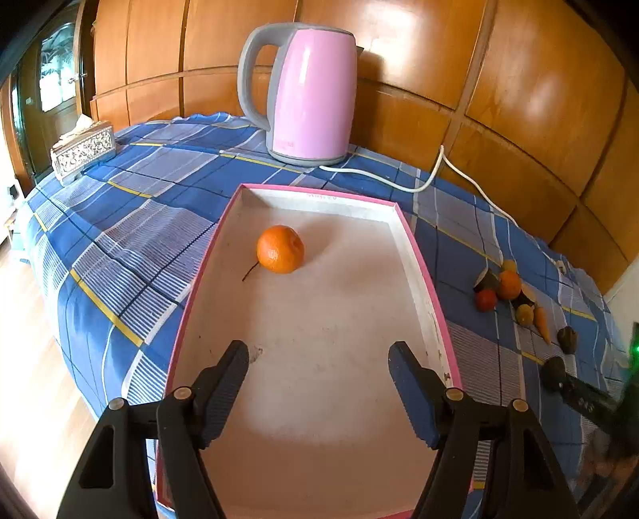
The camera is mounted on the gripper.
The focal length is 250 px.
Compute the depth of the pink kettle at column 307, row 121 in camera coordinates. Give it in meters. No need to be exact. 0.31
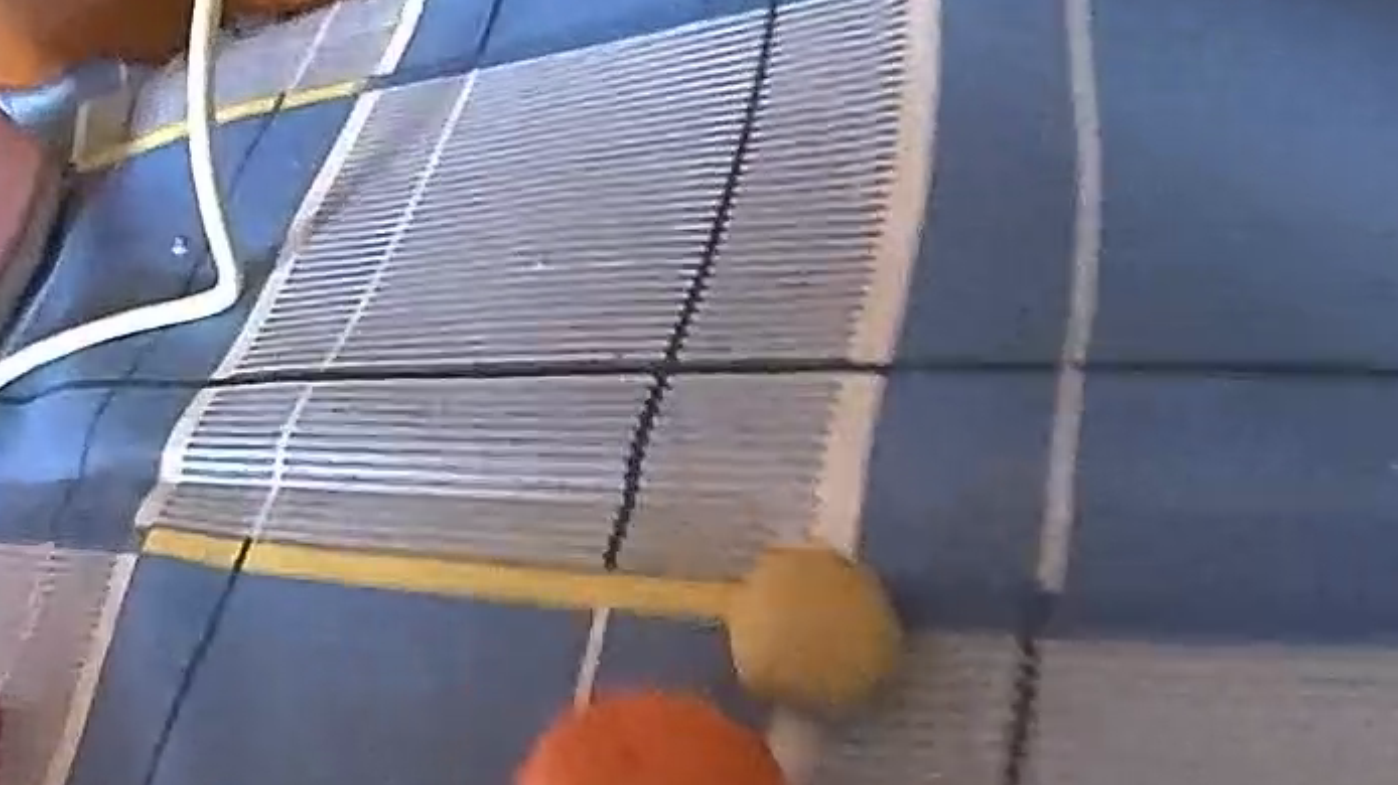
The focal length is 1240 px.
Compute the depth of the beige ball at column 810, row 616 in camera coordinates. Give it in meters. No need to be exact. 0.18
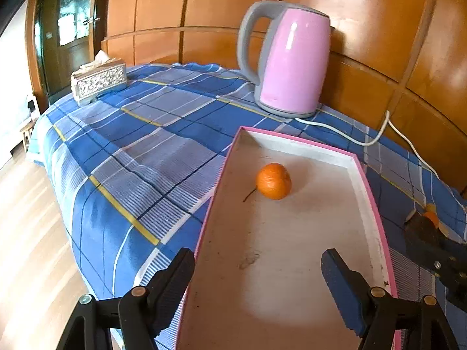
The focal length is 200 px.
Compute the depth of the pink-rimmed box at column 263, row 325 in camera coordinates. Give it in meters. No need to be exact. 0.14
